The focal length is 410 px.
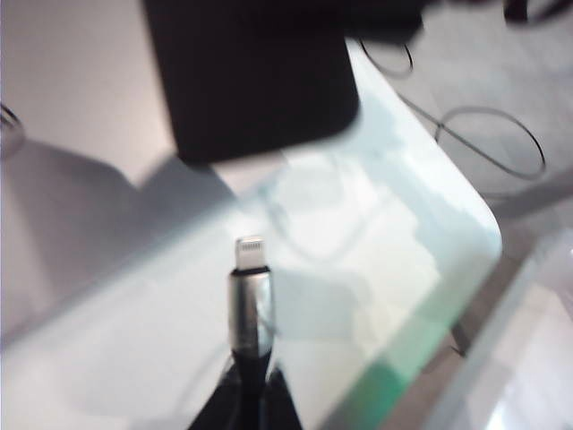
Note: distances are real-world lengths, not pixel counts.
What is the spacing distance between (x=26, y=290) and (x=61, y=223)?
0.040 m

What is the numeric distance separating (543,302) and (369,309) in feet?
0.428

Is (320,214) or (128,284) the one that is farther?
(320,214)

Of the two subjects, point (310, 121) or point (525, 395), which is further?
point (525, 395)

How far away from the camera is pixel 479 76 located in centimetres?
186.2

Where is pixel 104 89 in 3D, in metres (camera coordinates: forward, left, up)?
(0.271, 0.126, 0.084)

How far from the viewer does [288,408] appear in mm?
80

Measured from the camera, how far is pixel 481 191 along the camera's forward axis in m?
1.543

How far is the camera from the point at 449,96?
1.696 meters

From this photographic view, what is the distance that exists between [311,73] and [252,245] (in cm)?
9.6

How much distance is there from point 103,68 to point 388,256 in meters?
0.259

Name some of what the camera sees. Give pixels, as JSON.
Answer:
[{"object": "cable", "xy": [249, 305]}]

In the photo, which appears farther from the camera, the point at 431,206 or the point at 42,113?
the point at 431,206

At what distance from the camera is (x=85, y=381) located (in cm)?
21.9

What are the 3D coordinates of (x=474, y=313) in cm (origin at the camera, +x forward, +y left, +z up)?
(129.7, -57.4, -31.1)

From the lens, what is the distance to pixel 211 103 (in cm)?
16.0

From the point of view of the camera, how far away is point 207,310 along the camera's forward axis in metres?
0.262

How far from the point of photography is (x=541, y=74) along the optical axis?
215.6 cm
